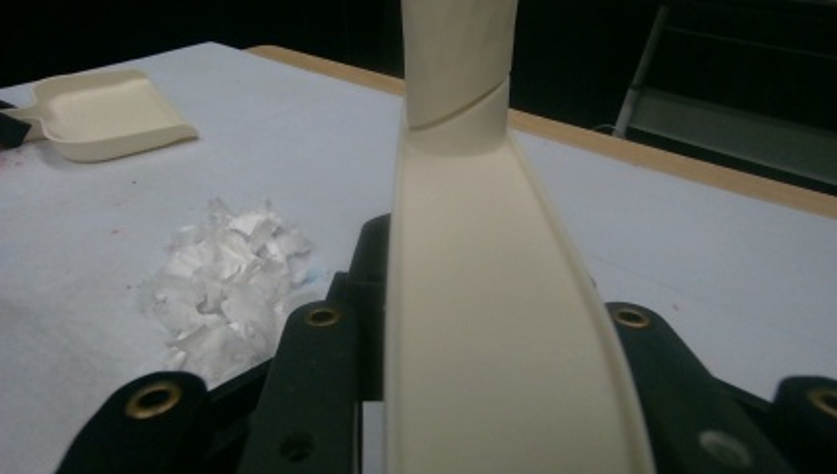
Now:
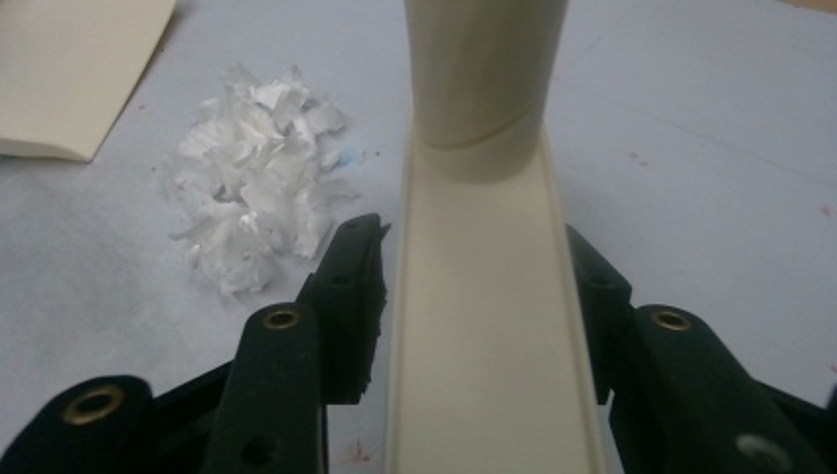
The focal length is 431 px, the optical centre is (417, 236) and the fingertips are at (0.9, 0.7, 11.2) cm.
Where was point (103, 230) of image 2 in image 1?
[76, 344]
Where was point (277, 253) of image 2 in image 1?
[261, 358]
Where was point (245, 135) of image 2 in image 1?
[224, 256]
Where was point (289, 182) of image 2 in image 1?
[270, 295]
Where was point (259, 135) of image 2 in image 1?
[238, 256]
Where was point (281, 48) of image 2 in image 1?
[249, 184]
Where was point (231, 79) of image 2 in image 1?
[210, 210]
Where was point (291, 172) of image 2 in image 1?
[270, 287]
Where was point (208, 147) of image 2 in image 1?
[195, 266]
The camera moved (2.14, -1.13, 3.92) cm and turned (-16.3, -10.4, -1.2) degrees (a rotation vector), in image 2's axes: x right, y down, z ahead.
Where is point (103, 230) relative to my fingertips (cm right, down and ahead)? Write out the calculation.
In image 1: (76, 344)
Lens distortion: small
With the camera's turn undone = (76, 344) rotated by (16.3, 10.4, 1.2) degrees = (194, 209)
Disparity in x = 194 - 103 = 91 px
Pixels from centre = 194 - 417 = -223 px
Depth = (focal length * move right - pixels from centre * move ahead) / disparity = (431 * 2.14 - (-223) * 3.92) / 91 = (922.34 - (-874.16)) / 91 = 1796.5 / 91 = 19.7 cm
Right of the camera ~ -14.5 cm
Down from the camera ~ -0.3 cm
Offset = (right, down, depth) - fingertips = (-14.5, -0.3, 19.7) - (0.9, 0.7, 11.2) = (-15.4, -1.0, 8.5) cm
Between the fingers? no
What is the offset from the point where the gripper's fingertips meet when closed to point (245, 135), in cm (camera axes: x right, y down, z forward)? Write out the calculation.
In image 1: (224, 256)
Lens distortion: small
With the camera's turn undone = (224, 256) rotated by (16.3, 10.4, 1.2) degrees = (309, 131)
Disparity in x = 309 - 245 = 64 px
Pixels from centre = 309 - 417 = -108 px
Depth = (focal length * move right - pixels from centre * move ahead) / disparity = (431 * 2.14 - (-108) * 3.92) / 64 = (922.34 - (-423.36)) / 64 = 1345.7 / 64 = 21.0 cm
Right of the camera = (x - centre x) * depth / focal length = (245 - 417) * 21.0 / 431 = -8.4 cm
Down from the camera = (y - centre y) * depth / focal length = (135 - 236) * 21.0 / 431 = -4.9 cm
Offset = (right, down, depth) - fingertips = (-8.4, -4.9, 21.0) - (0.9, 0.7, 11.2) = (-9.3, -5.6, 9.8) cm
Between the fingers? no
